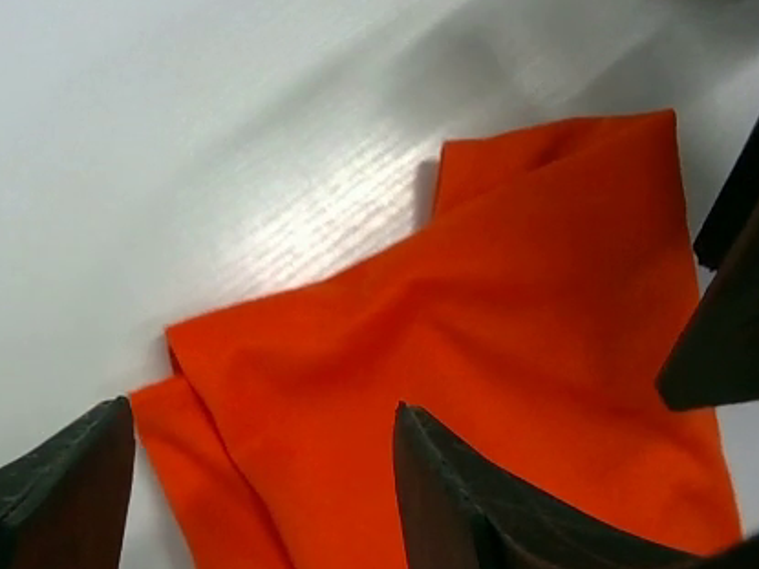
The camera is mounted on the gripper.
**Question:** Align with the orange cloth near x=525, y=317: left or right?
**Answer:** right

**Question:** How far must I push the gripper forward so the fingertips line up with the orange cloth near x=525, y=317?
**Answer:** 8.8 cm

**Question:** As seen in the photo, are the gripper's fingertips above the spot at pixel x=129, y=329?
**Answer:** no

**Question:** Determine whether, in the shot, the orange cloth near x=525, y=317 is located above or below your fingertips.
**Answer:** above

